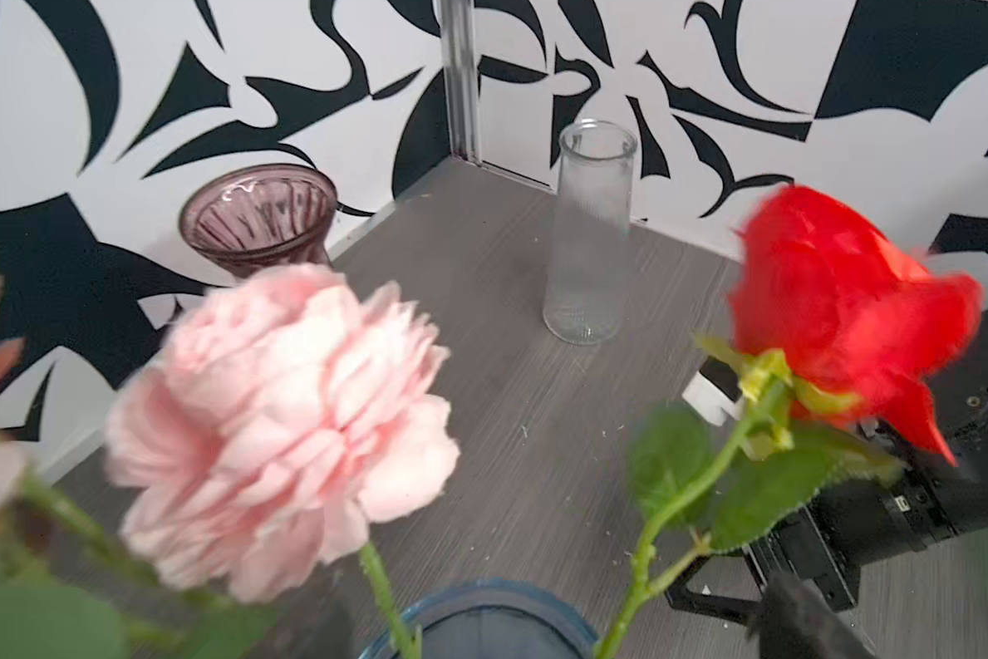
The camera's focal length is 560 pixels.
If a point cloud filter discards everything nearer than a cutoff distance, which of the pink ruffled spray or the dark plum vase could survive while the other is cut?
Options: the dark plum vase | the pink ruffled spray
the dark plum vase
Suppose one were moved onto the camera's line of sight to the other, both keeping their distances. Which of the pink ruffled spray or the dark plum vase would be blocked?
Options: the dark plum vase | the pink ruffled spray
the dark plum vase
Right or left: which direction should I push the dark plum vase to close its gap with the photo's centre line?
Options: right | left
right
